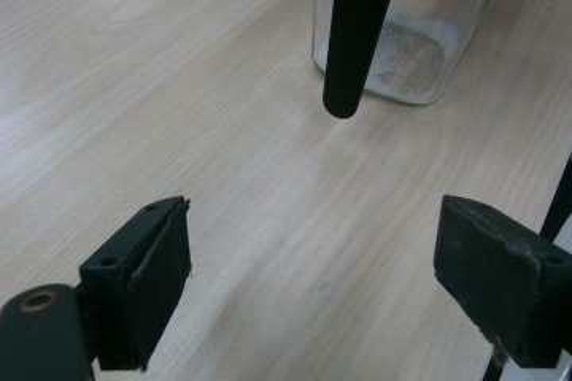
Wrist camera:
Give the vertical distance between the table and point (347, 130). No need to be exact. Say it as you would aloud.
zero millimetres
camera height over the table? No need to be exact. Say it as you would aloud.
one hundred thirty millimetres
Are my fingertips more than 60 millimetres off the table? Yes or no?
no
